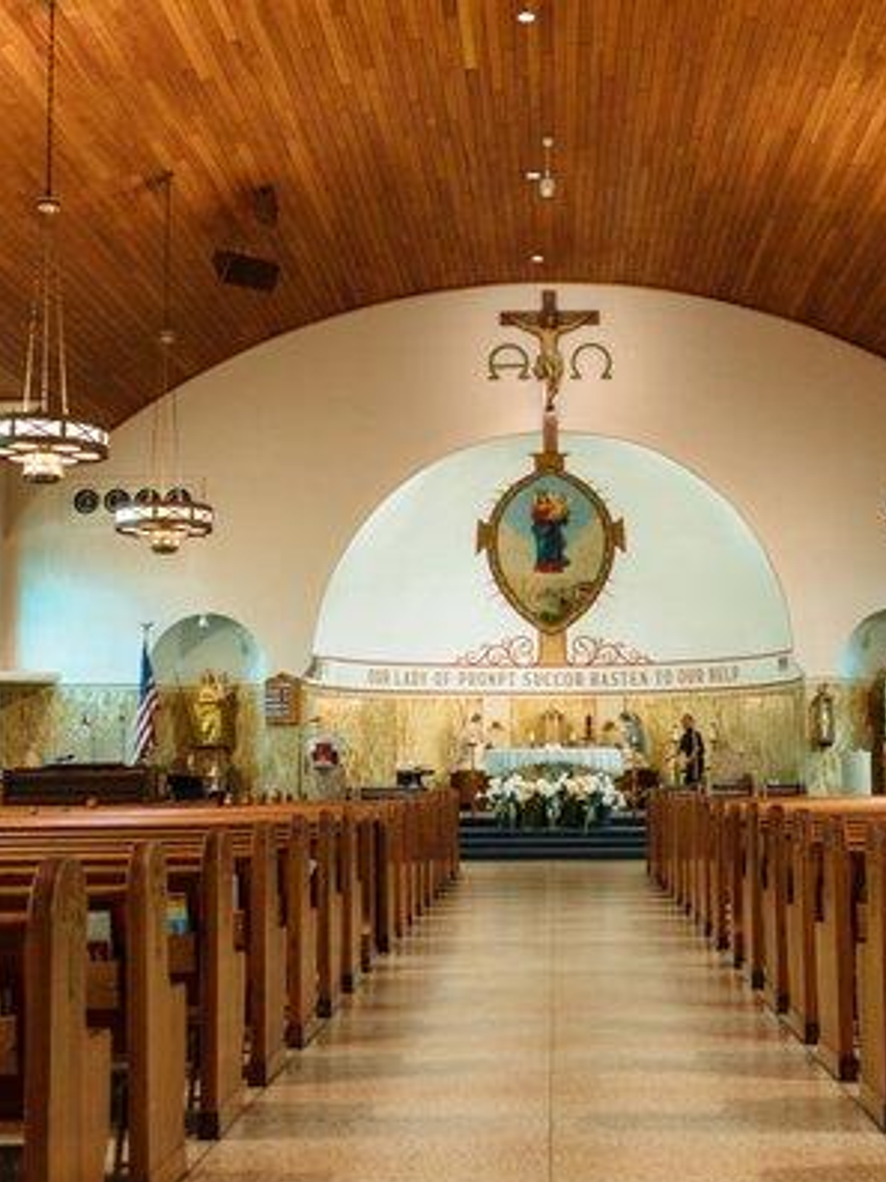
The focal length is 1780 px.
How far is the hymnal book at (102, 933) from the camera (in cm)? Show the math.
Endpoints: (99, 907), (102, 960)
Real span ≈ 14.3 cm
Apparent span = √((102 − 99)² + (960 − 907)²) = 53 px
Distance = focal length × real span ÷ apparent span = 1780 × 14.3 ÷ 53 = 480.3 cm
